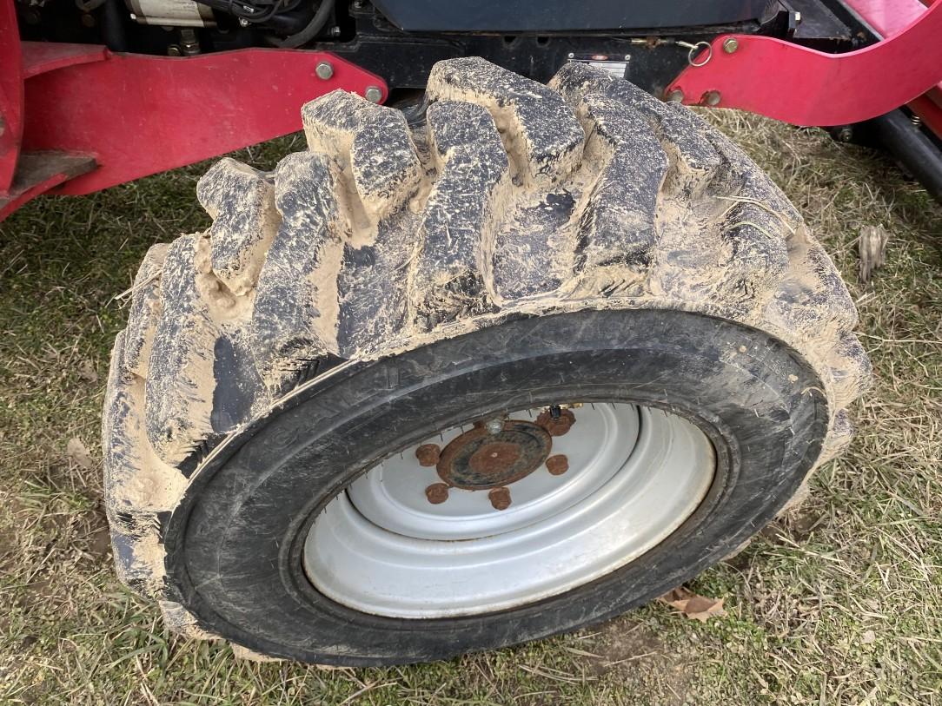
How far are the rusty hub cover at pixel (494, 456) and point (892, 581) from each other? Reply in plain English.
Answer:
Estimated: 517mm.
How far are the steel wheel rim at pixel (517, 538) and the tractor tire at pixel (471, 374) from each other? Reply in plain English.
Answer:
Estimated: 372mm.
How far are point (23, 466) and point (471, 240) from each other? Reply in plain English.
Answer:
Estimated: 773mm.
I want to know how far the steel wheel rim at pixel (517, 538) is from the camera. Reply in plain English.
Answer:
1157mm or so.
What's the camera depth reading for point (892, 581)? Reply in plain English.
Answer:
Roughly 1234mm.
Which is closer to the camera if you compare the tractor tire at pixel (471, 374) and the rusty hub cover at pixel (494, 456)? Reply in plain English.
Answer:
The tractor tire is in front.
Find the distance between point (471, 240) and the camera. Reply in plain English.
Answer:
796mm, roughly.
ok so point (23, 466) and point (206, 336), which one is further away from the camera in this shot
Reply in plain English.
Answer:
Looks like point (23, 466).
